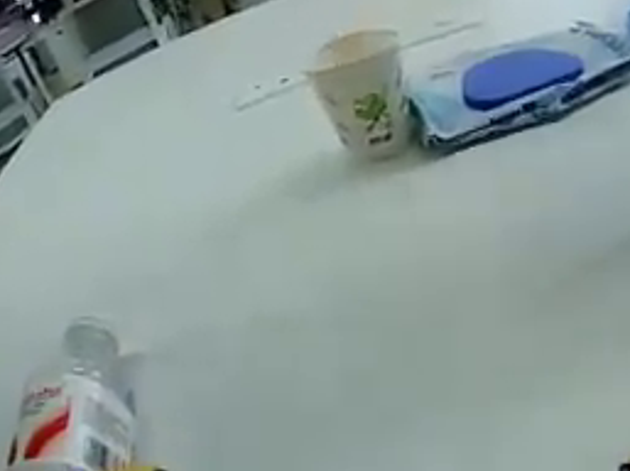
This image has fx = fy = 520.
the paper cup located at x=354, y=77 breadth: 5.5cm
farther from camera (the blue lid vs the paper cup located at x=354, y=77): the blue lid
